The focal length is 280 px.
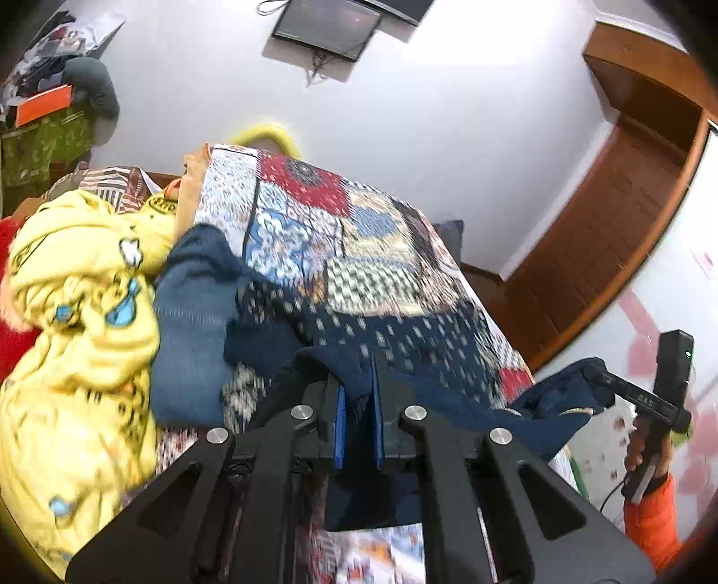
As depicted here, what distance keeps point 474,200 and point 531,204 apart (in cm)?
57.9

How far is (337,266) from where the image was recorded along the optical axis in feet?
1.621

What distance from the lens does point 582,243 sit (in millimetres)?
1531

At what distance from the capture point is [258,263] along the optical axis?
1.483ft

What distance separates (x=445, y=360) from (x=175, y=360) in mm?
347

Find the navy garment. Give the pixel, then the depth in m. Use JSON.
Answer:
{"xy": [404, 359], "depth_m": 0.351}

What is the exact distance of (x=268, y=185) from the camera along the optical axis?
1.565ft

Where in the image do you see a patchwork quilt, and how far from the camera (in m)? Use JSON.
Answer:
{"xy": [372, 234], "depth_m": 0.613}

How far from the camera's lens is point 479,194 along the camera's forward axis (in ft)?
5.211

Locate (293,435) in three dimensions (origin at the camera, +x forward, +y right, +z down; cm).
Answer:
(6.8, -1.8, 4.1)

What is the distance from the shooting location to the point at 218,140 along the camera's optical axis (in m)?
1.027

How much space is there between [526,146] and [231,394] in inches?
76.52

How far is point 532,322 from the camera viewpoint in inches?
73.40

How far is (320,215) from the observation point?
568 millimetres

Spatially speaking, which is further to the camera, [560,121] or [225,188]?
[560,121]

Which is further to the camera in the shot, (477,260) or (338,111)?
(477,260)

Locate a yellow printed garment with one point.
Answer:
(76,324)

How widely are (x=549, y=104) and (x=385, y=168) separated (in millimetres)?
1232

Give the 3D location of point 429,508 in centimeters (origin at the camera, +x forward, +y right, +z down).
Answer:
(4.5, 1.6, 4.8)

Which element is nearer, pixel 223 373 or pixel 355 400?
pixel 355 400
